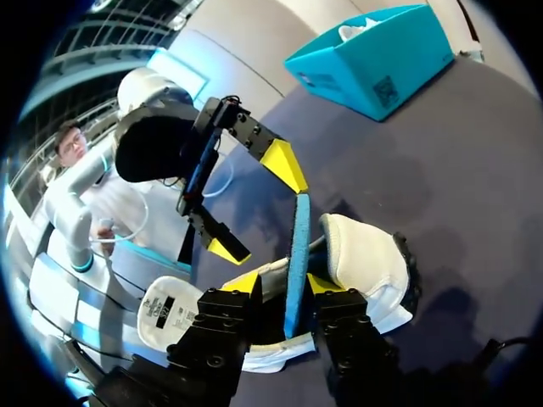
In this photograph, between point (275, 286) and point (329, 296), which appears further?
point (275, 286)

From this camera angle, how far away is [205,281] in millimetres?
404

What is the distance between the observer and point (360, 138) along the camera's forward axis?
0.841ft

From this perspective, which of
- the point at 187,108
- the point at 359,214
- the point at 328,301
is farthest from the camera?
the point at 359,214

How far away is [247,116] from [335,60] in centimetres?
17.9

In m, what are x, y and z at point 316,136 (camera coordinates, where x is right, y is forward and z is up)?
(0.071, 0.348, 0.152)

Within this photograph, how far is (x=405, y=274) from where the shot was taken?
8.5cm

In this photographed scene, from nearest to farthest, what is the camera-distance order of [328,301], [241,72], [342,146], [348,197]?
[328,301] < [348,197] < [342,146] < [241,72]

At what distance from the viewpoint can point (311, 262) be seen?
12.3 centimetres

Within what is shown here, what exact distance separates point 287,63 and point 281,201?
0.379m

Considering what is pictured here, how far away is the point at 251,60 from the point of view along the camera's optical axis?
122.1 centimetres

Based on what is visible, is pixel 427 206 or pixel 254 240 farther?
pixel 254 240

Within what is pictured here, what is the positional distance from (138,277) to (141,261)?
0.679 feet

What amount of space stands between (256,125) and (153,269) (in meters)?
2.255

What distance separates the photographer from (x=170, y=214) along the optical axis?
2.348 ft

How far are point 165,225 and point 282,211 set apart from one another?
66.2 centimetres

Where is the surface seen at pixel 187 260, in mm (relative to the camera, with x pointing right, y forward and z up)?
(-467, 755, -254)

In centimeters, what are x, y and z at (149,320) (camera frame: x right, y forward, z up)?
(-11.7, 10.1, -9.8)

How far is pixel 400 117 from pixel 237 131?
0.819 feet

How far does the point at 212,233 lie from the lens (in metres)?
0.161

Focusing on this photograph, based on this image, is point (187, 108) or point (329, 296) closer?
point (329, 296)

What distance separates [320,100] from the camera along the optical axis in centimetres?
42.0

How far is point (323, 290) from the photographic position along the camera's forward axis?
0.280 ft
